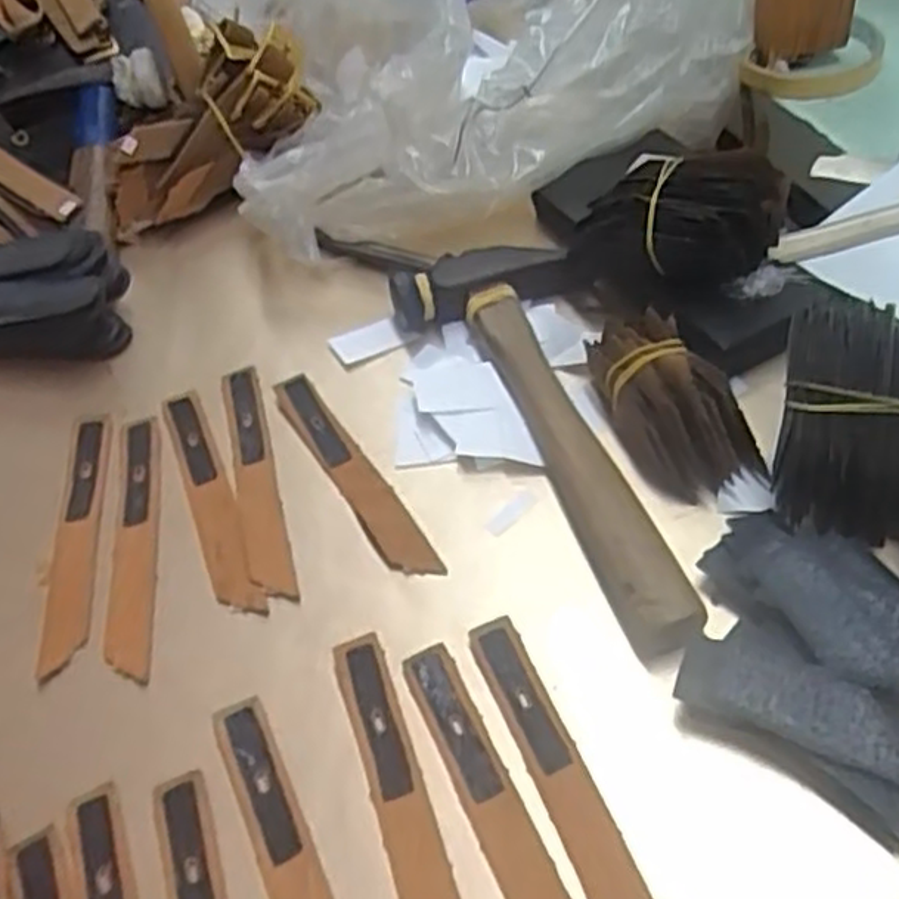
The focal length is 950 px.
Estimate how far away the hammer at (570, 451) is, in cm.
38.4
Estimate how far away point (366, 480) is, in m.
0.384
